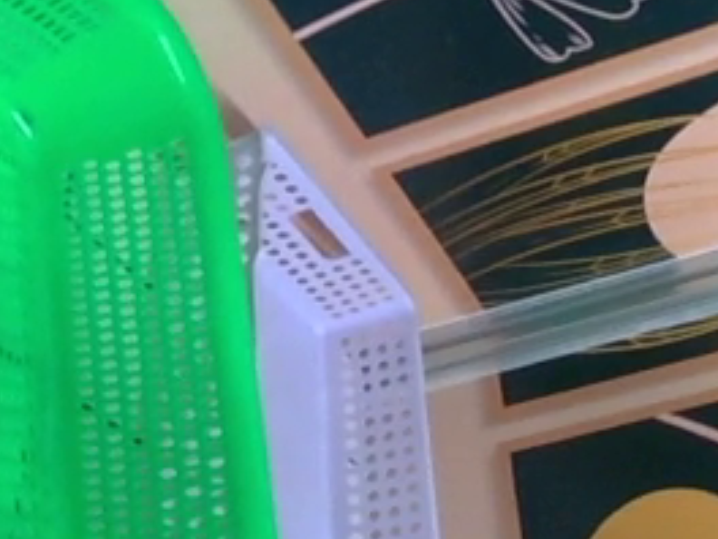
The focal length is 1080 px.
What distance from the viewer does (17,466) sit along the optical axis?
1.652 ft

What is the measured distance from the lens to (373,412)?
2.723 ft

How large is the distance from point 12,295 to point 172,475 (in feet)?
0.382

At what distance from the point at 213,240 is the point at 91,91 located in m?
0.102

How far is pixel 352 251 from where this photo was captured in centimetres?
79.4

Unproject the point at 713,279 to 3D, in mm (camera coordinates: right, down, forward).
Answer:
(301, 8, 893)

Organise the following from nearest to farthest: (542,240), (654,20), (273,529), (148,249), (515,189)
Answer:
(273,529) → (148,249) → (654,20) → (515,189) → (542,240)

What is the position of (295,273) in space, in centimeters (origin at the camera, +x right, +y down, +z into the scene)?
(-4.6, 0.3, 80.2)

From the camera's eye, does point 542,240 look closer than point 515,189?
No

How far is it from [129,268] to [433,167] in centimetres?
30.2

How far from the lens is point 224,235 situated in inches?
21.65

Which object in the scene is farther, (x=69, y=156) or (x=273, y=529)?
(x=69, y=156)

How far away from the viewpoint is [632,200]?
83.3cm

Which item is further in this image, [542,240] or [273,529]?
[542,240]

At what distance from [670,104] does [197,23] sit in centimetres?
32.9

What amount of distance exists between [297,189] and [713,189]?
333 millimetres

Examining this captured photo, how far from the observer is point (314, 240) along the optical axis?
773mm

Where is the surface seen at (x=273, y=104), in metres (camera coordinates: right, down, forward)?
(-0.057, -0.112, 0.731)

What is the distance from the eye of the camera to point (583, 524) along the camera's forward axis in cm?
85.8

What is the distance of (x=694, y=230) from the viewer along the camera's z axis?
867 millimetres

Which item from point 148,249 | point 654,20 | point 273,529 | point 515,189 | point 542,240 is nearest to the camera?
point 273,529

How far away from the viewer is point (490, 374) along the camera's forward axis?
963mm

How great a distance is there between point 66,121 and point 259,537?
0.776 ft
